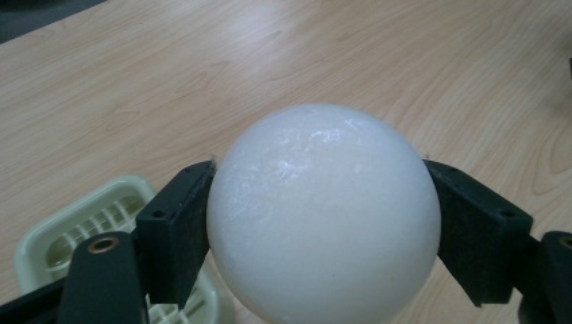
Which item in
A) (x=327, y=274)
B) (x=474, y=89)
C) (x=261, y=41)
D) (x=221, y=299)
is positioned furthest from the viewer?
(x=261, y=41)

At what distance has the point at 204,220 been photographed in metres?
0.08

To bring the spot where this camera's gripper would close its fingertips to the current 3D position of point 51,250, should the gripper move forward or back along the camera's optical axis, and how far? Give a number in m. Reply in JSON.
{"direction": "forward", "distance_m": 0.066}

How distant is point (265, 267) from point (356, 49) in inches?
11.13

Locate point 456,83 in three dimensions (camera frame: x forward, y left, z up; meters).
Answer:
(0.274, -0.162, 0.074)

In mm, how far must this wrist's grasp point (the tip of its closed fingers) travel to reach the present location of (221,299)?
93

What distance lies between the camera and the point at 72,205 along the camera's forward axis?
18.4 centimetres

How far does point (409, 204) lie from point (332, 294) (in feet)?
0.09

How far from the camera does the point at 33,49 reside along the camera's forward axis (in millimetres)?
309

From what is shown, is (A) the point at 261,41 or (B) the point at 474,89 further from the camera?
(A) the point at 261,41

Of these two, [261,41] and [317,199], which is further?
[261,41]

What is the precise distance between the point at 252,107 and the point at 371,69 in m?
0.12

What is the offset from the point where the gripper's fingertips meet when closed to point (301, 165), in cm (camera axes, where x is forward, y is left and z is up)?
(-4.0, 0.7, 0.6)

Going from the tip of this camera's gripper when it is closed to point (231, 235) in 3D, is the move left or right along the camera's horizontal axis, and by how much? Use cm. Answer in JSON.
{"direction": "left", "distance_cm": 2.4}

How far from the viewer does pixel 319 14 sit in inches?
13.05

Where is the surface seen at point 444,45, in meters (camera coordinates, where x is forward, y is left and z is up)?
(0.301, -0.166, 0.121)

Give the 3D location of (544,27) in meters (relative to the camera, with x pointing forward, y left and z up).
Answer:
(0.313, -0.280, 0.144)

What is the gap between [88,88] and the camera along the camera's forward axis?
27.9cm

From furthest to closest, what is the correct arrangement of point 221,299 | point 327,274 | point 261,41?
point 261,41
point 221,299
point 327,274

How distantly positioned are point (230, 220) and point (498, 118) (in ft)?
0.90

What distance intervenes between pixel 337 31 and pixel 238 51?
110mm

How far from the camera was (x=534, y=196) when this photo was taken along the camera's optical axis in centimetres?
21.5

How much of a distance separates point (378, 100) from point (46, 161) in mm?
287

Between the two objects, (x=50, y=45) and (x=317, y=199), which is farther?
(x=50, y=45)

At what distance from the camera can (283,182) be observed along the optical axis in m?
0.07

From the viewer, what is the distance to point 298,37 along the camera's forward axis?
1.020 ft

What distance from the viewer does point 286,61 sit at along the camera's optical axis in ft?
0.96
